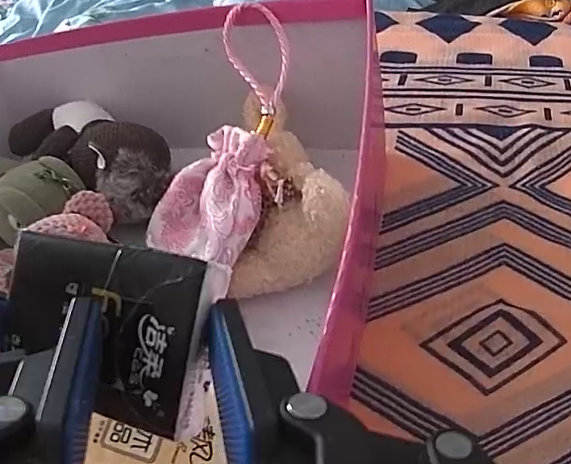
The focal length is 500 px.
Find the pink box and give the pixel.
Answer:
(370,184)

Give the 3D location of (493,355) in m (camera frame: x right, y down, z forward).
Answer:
(0.100, 0.057, 0.214)

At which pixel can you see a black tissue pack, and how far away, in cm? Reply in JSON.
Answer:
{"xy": [122, 321], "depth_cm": 12.2}

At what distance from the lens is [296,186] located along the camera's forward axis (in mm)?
235

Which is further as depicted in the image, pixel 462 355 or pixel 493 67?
pixel 493 67

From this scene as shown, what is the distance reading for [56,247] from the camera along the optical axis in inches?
5.13

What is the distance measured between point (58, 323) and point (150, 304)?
0.098ft

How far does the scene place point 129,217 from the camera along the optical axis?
0.270m

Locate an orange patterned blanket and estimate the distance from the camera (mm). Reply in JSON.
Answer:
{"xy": [534, 289], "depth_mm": 230}

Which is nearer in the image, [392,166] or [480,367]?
[480,367]

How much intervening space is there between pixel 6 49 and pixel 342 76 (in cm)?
24.0

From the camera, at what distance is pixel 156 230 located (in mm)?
248

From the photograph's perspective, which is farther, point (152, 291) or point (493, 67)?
point (493, 67)

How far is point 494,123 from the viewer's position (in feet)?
1.030

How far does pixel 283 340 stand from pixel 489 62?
28.7cm

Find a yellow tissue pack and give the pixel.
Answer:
(131, 446)

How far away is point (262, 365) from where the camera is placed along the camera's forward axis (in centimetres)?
9.7

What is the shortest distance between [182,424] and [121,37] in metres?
0.245

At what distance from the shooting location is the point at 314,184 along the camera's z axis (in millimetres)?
215

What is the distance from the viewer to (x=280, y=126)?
0.253m

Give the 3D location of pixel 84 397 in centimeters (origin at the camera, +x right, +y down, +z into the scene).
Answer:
(-3.7, 3.2, 8.5)
